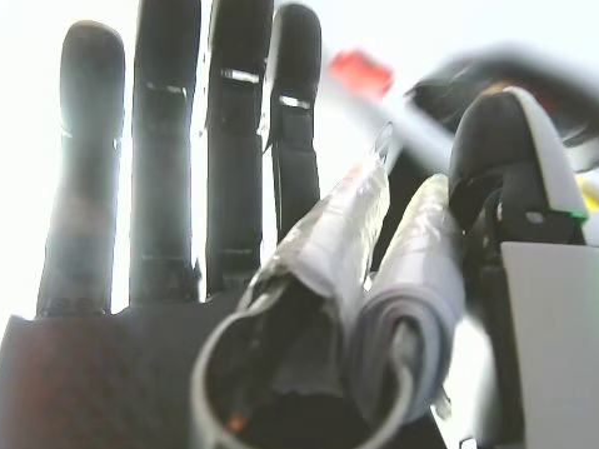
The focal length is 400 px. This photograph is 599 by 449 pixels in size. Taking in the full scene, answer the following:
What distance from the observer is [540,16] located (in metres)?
0.20

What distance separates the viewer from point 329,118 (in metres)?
0.53

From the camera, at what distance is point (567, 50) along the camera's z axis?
218 mm

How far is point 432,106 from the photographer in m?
0.36

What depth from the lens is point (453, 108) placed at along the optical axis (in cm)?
34.3

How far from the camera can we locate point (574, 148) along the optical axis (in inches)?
11.81

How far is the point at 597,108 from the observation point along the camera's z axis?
0.819 ft

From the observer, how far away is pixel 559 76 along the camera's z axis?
0.793 ft
